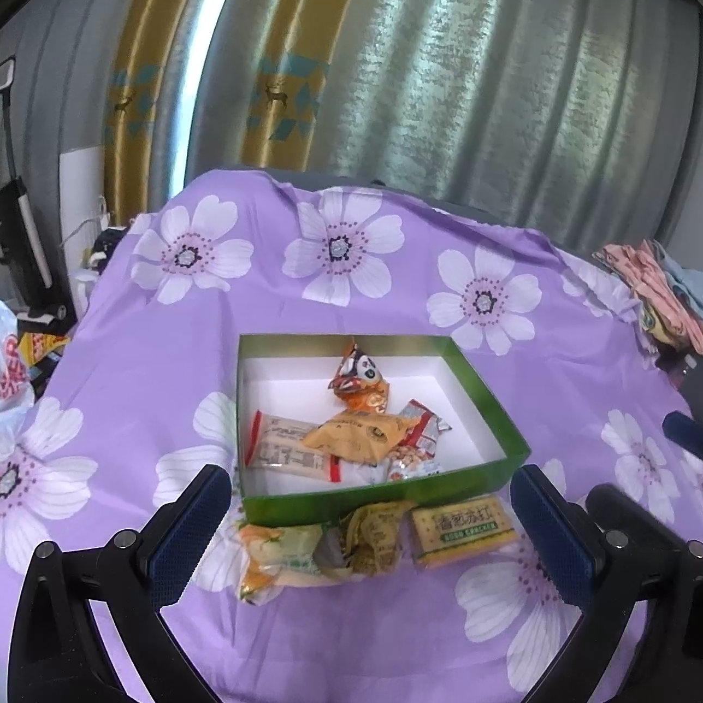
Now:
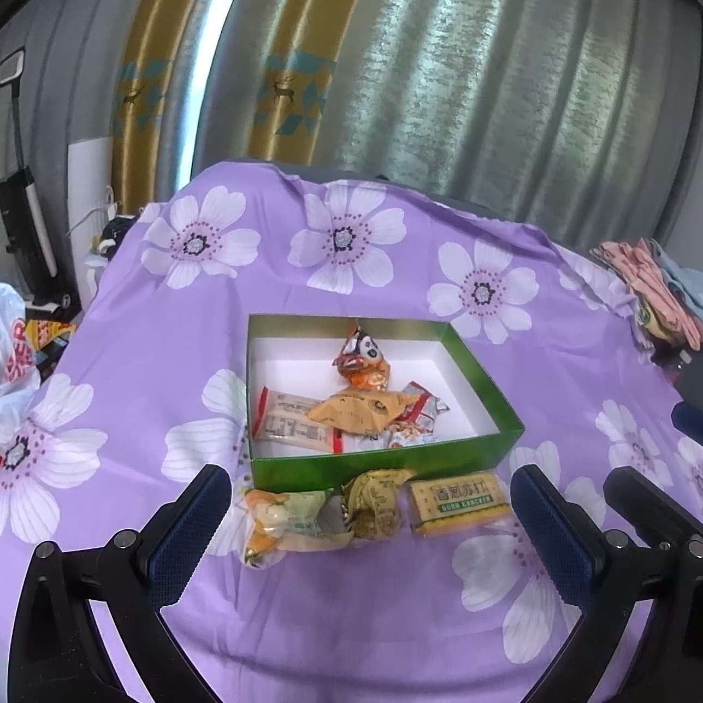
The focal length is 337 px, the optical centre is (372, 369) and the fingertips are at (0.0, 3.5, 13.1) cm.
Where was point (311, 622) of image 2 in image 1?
[309, 658]
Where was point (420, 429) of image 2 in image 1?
[422, 456]
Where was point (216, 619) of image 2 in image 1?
[214, 655]
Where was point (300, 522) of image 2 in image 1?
[296, 559]
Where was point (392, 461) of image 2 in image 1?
[392, 493]
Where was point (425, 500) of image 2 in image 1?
[427, 529]
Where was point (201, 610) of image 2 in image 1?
[199, 647]
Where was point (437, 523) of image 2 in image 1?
[440, 553]
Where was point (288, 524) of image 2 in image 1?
[284, 562]
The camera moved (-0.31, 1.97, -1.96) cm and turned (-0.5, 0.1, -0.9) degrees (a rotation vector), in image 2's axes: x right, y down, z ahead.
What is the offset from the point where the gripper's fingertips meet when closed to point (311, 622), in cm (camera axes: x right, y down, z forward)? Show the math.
In image 1: (309, 658)
Lens distortion: too large to triangulate
Estimated depth ≈ 19.7 cm
Right of the camera ≈ -4.6 cm
Down from the camera ≈ 19.0 cm
Offset = (right, down, depth) - fingertips = (-4.6, 19.0, 19.7) - (0.0, 3.5, 13.1) = (-4.6, 15.5, 6.6) cm
Between the fingers? no
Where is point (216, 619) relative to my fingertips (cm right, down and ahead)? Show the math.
In image 1: (214, 655)
Lens distortion: too large to triangulate
Estimated depth ≈ 17.6 cm
Right of the camera ≈ -11.4 cm
Down from the camera ≈ 18.4 cm
Offset = (right, down, depth) - fingertips = (-11.4, 18.4, 17.6) - (0.0, 3.5, 13.1) = (-11.4, 14.9, 4.5) cm
Between the fingers? no
